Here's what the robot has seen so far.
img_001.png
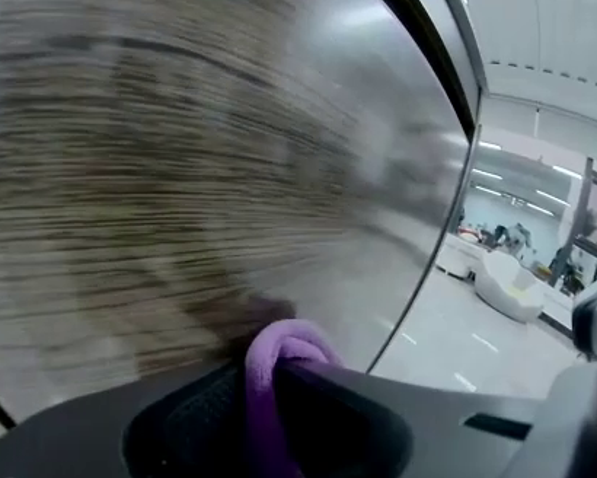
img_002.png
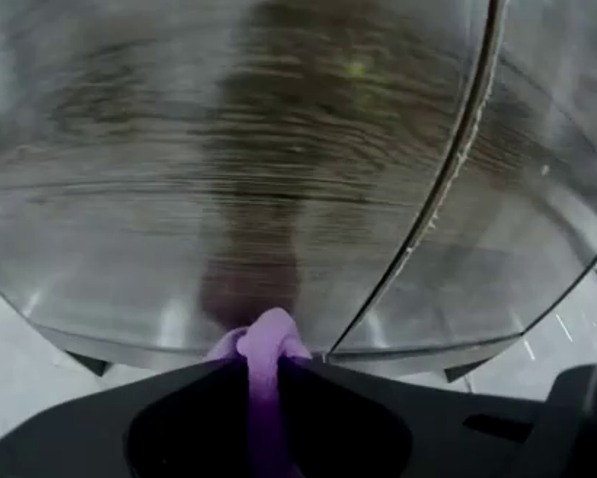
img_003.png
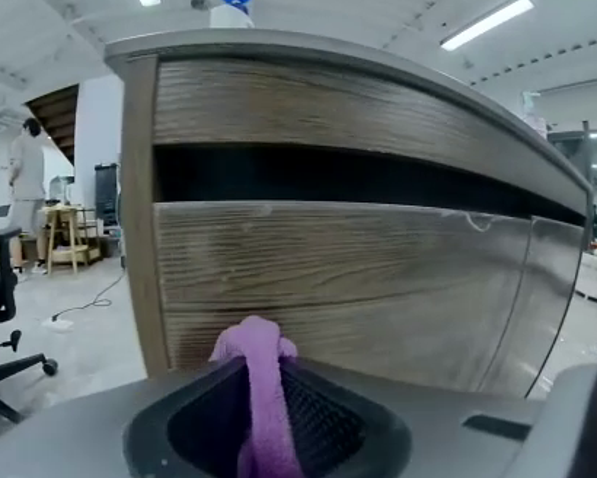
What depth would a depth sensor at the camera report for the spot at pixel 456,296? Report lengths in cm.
Approx. 17.1 cm
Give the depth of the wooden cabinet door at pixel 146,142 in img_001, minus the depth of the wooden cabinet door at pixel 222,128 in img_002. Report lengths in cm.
-2.8 cm
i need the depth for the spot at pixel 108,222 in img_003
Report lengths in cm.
Approx. 234.3 cm
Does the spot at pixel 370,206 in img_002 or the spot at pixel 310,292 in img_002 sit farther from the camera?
The spot at pixel 310,292 in img_002
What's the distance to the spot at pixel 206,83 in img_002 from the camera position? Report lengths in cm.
Approx. 6.0 cm
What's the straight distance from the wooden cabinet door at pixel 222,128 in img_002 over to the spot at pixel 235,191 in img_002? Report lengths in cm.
Approx. 2.6 cm
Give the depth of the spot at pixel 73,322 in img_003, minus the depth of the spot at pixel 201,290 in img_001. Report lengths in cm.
74.4 cm
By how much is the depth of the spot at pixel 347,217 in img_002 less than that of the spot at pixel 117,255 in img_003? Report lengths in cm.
216.2 cm
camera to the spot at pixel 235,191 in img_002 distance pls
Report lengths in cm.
Approx. 8.8 cm
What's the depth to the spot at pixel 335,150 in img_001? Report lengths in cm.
Approx. 8.5 cm
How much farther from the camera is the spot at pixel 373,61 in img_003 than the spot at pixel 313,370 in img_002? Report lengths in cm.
4.0 cm
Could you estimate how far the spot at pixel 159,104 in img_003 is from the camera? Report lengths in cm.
Approx. 9.1 cm
